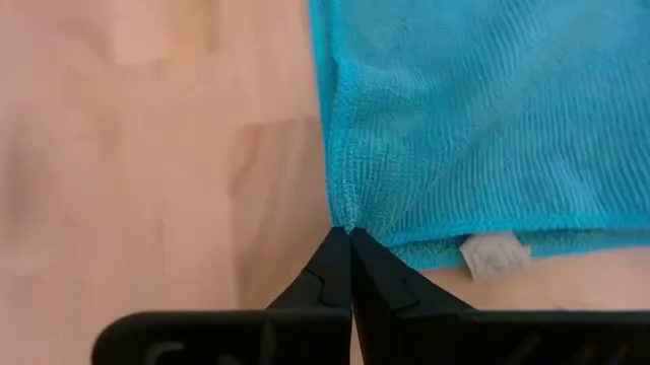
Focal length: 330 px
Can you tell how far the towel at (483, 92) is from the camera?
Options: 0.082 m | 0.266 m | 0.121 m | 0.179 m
0.121 m
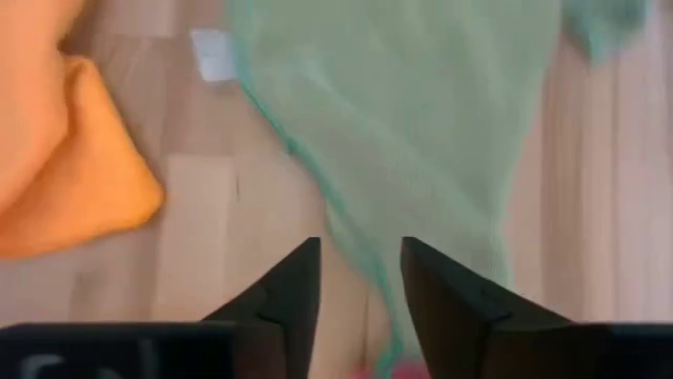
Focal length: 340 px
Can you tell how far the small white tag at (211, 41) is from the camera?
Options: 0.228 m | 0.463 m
0.228 m
